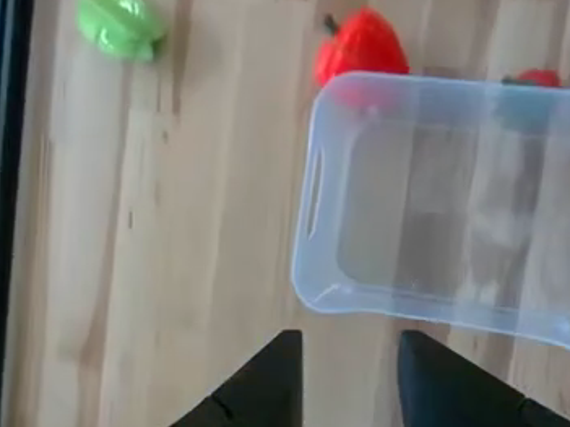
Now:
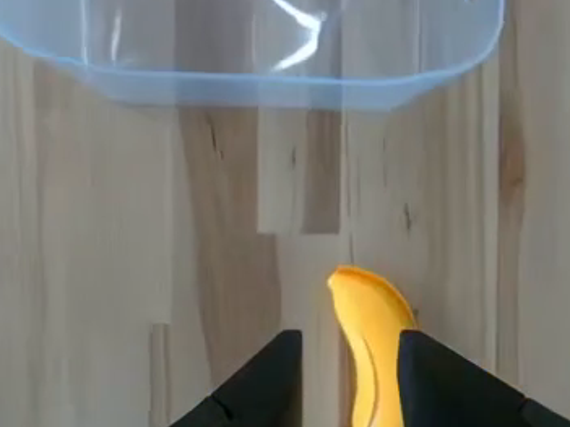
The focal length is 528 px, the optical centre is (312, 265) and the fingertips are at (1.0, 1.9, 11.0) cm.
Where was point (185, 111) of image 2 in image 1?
[397, 317]
